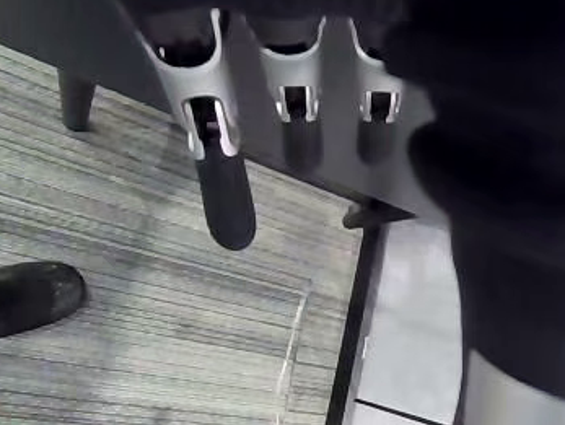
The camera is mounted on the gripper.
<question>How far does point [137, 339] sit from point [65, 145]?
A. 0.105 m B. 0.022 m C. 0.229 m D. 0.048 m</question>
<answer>C. 0.229 m</answer>
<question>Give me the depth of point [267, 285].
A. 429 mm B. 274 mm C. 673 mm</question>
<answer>C. 673 mm</answer>
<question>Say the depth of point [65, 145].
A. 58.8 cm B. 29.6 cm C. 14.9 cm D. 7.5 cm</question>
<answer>A. 58.8 cm</answer>
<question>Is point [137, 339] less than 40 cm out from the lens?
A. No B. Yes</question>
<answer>A. No</answer>
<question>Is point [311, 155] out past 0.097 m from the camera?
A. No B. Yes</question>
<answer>B. Yes</answer>
